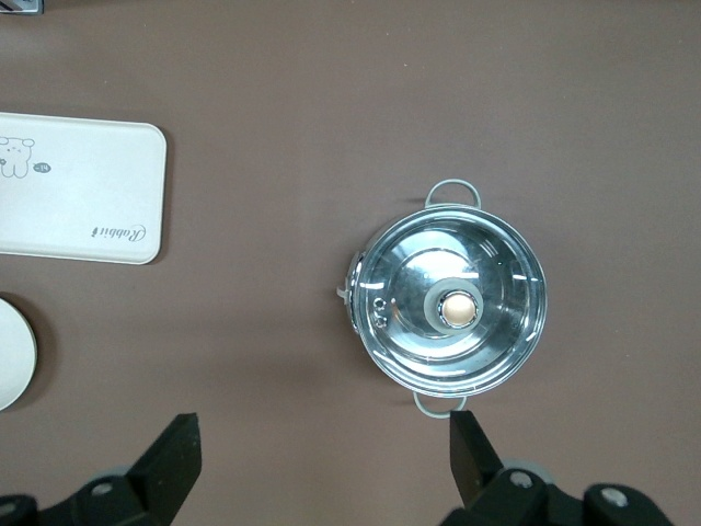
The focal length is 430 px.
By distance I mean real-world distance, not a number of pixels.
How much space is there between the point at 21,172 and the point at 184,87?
29.3 centimetres

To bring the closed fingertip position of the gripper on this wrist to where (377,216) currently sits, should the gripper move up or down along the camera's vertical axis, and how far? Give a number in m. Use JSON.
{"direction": "up", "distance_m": 0.134}

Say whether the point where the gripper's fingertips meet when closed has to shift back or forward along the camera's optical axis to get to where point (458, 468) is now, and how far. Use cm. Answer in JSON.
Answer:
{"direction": "back", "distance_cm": 3.0}

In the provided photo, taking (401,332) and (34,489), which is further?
(34,489)

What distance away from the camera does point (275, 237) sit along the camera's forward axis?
662 millimetres

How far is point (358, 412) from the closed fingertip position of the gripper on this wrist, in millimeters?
536

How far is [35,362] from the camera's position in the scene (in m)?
0.67

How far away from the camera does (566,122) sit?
25.17 inches

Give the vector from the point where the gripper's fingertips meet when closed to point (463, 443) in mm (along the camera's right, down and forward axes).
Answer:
(44, -6, -36)

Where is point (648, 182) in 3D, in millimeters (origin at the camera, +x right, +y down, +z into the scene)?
(450, -125, 639)

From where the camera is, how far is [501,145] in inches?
25.35

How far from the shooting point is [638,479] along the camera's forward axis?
660 millimetres

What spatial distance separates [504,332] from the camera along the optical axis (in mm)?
562

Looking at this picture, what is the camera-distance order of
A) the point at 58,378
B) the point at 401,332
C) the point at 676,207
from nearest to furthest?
1. the point at 401,332
2. the point at 676,207
3. the point at 58,378

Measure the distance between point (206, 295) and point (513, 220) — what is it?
1.613ft

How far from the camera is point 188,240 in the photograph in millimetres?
666

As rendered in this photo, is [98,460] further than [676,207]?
Yes

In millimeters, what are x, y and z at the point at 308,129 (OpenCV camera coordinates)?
(-69, -208, 652)

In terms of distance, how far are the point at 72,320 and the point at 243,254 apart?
0.30 metres

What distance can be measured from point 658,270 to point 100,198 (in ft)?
2.87

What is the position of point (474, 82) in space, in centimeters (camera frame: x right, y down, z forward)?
(18.5, -27.7, 64.1)

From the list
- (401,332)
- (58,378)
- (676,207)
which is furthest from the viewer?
(58,378)

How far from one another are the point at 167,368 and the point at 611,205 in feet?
2.43

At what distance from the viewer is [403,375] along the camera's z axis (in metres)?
0.54

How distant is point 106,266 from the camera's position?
2.206ft

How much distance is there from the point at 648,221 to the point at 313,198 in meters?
0.52
